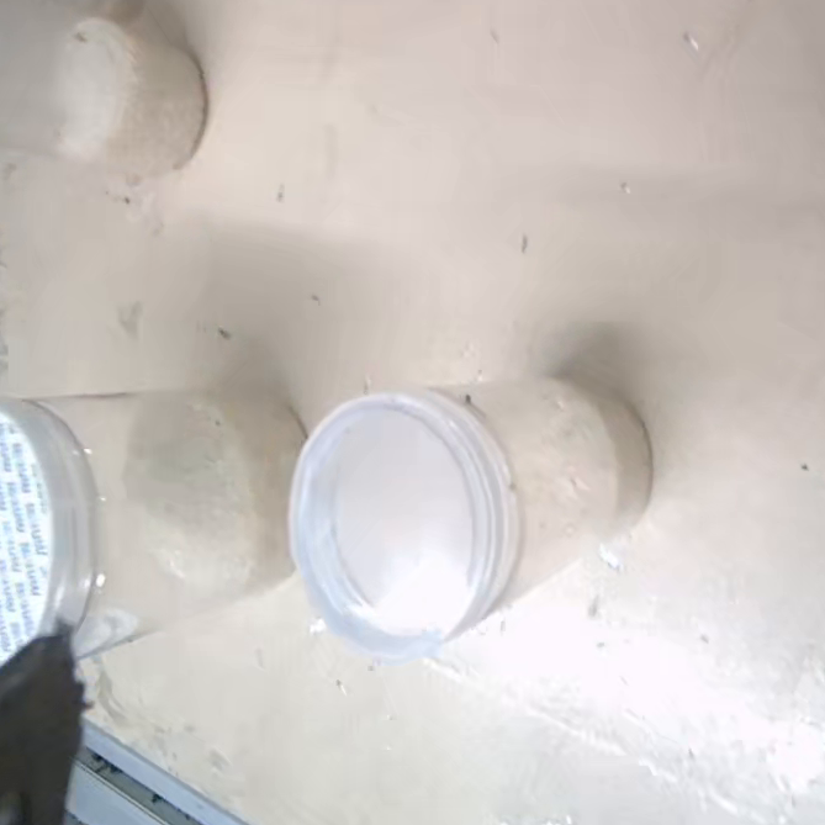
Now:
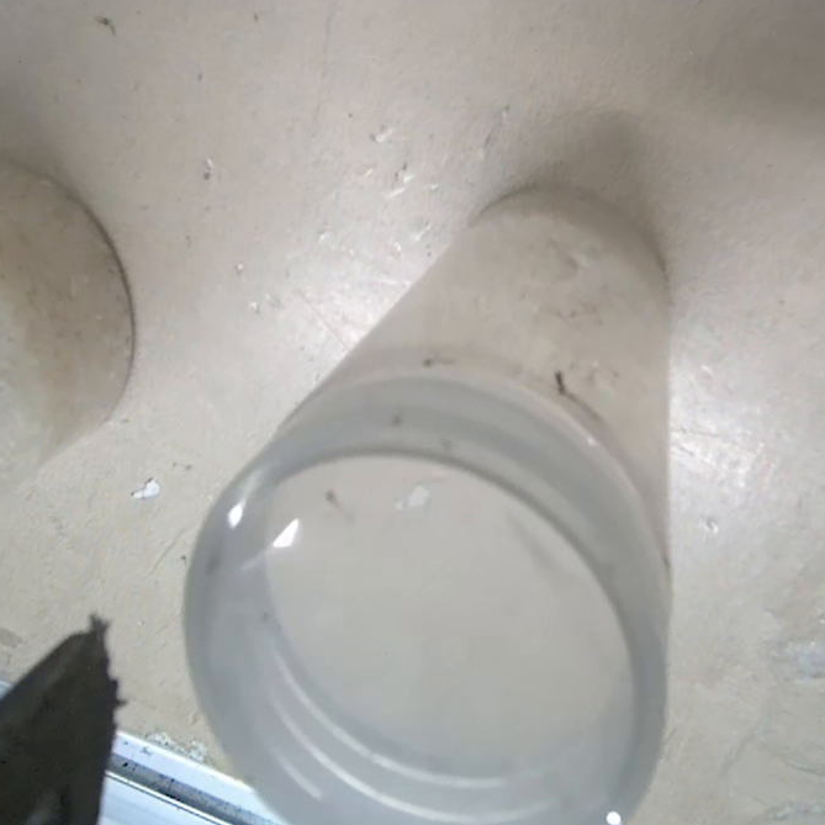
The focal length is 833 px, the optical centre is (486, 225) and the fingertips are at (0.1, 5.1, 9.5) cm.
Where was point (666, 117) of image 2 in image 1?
[636, 323]
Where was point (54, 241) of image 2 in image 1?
[275, 429]
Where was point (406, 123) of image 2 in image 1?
[480, 343]
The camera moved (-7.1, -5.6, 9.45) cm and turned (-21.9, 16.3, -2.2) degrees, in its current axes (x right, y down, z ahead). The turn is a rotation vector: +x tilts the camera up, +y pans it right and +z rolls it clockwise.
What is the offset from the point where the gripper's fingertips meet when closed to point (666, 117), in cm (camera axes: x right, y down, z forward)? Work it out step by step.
Match in image 1: (636, 323)
Lens distortion: small
With the camera's turn undone = (636, 323) rotated by (21.9, -16.3, 2.2) degrees = (397, -2)
Parallax in x = 397 - 666 = -269 px
Pixels from centre = 397 - 486 = -89 px
Depth = (focal length × move right - pixels from centre × move ahead) / parallax = (833 × (-7.1) - (-89) × 9.45) / (-269) = (-5914.3 - (-841.05)) / (-269) = -5073.25 / (-269) = 18.9 cm
Right of the camera = (x - centre x) × depth / focal length = (666 - 486) × 18.9 / 833 = 4.1 cm
Down from the camera = (y - centre y) × depth / focal length = (117 - 225) × 18.9 / 833 = -2.5 cm
Offset = (right, down, depth) - fingertips = (4.1, -2.5, 18.9) - (0.1, 5.1, 9.5) = (4.0, -7.6, 9.4) cm
Is that point where the fingertips would close? no
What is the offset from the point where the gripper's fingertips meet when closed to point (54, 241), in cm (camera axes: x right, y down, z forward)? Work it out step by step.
Match in image 1: (275, 429)
Lens distortion: small, but non-square pixels can throw off triangulation
Depth ≈ 21.0 cm
Right of the camera = (x - centre x) × depth / focal length = (54 - 486) × 21.0 / 833 = -10.9 cm
Down from the camera = (y - centre y) × depth / focal length = (241 - 225) × 21.0 / 833 = 0.4 cm
Offset = (right, down, depth) - fingertips = (-10.9, 0.4, 21.0) - (0.1, 5.1, 9.5) = (-11.0, -4.7, 11.5) cm
Is that point where the fingertips would close? no
